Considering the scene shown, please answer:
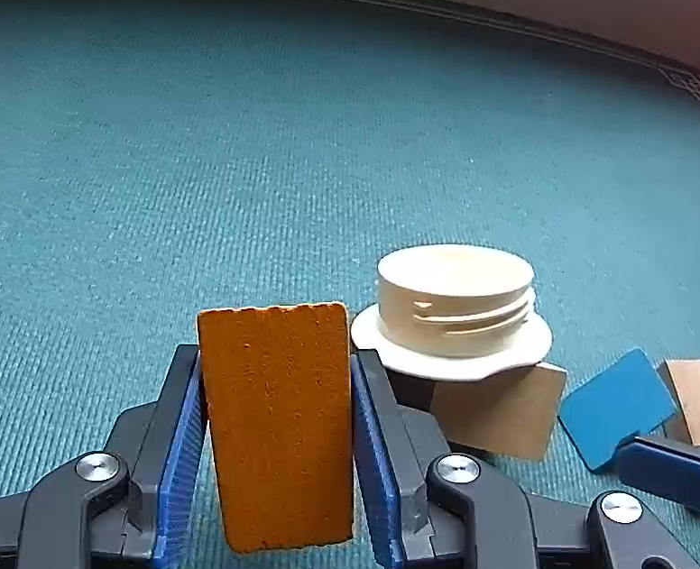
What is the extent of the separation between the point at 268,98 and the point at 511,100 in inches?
6.54

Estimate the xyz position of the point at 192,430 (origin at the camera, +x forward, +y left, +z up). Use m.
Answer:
(0.101, 0.029, -0.028)

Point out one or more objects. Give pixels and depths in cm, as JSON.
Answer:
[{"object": "table", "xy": [3, 194], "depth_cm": 20.4}, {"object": "blue block", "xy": [621, 406], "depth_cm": 19.3}, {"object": "tan wooden block", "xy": [503, 410], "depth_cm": 16.8}, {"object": "cream threaded cap", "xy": [455, 307], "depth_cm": 15.0}, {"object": "orange block", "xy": [278, 424], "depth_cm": 11.4}]

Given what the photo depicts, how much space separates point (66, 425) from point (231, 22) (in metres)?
0.28

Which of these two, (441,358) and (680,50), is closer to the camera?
(441,358)

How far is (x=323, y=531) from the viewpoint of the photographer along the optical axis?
11.9 centimetres

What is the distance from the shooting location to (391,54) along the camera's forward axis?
0.34 meters

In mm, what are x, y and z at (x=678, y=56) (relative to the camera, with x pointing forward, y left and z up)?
(476, -355, 222)

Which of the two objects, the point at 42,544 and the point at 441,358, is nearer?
the point at 42,544

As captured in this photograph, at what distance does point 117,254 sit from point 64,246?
0.02 metres

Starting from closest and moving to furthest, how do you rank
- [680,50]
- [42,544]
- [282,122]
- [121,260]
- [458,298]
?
1. [42,544]
2. [458,298]
3. [121,260]
4. [282,122]
5. [680,50]

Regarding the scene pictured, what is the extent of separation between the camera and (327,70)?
31.5cm

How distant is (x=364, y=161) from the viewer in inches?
10.71

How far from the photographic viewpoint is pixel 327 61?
321 millimetres

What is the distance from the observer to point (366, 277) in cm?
22.8

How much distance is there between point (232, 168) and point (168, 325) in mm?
89

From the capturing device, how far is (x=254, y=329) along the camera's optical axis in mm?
110

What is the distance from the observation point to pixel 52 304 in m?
0.18
